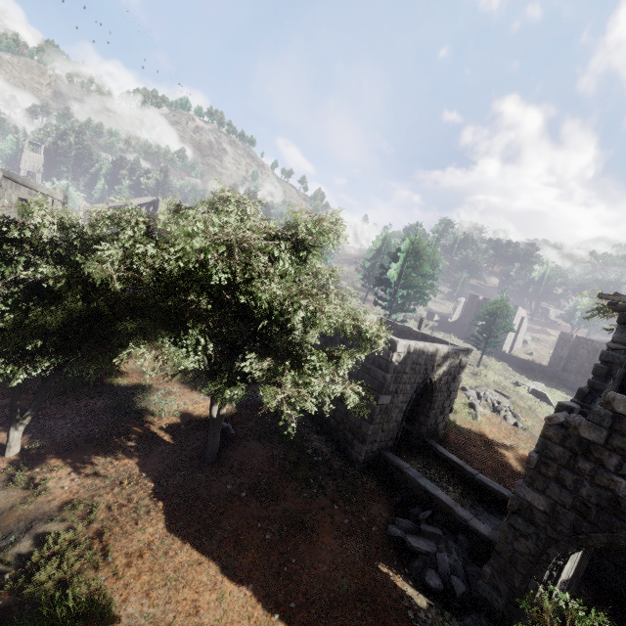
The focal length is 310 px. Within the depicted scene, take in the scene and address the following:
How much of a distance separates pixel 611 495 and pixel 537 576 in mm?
2680

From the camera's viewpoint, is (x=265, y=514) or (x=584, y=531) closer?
(x=584, y=531)

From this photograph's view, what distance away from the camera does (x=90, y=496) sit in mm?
8305

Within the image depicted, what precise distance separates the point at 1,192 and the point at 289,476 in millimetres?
18388

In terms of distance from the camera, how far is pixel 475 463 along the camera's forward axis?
1481cm

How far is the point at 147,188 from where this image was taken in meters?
69.0

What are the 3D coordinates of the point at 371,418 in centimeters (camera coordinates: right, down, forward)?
(219, 395, 1177)

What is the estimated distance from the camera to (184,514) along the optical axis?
8070 millimetres

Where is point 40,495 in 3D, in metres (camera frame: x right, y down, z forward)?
(-7.13, 4.77, 8.19)

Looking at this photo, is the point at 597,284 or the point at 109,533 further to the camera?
the point at 597,284

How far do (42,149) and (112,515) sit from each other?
89406 mm

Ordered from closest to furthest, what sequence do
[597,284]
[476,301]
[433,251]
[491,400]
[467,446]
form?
1. [467,446]
2. [491,400]
3. [433,251]
4. [476,301]
5. [597,284]

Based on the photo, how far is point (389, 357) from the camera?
11.4m

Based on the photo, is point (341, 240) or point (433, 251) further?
point (433, 251)

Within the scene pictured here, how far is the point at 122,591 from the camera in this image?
6316 mm

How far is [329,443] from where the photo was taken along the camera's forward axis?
12875 mm

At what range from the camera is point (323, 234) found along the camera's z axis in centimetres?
757

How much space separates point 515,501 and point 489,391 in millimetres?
19079

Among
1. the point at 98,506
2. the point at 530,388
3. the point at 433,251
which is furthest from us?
the point at 433,251

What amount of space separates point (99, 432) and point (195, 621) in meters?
7.08

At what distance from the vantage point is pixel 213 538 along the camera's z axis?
7.68 metres

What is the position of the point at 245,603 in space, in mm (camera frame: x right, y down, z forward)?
(-1435, 6145, 6609)

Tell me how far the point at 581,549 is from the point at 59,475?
13.4 meters
